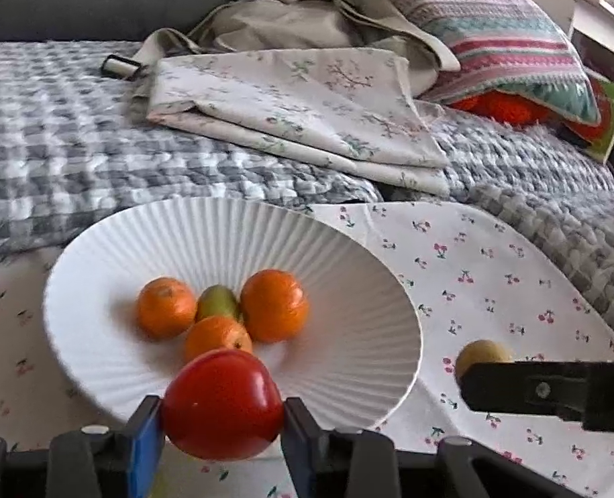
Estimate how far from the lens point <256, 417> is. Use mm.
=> Roughly 128mm from the viewpoint.
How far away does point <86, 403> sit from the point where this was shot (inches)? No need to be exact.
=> The camera is 9in from point <86, 403>.
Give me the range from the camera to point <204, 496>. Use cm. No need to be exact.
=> Its depth is about 21cm.
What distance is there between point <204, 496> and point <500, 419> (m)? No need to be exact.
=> It comes to 0.20m.
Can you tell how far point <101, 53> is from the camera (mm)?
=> Around 641mm.
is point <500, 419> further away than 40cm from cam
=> No
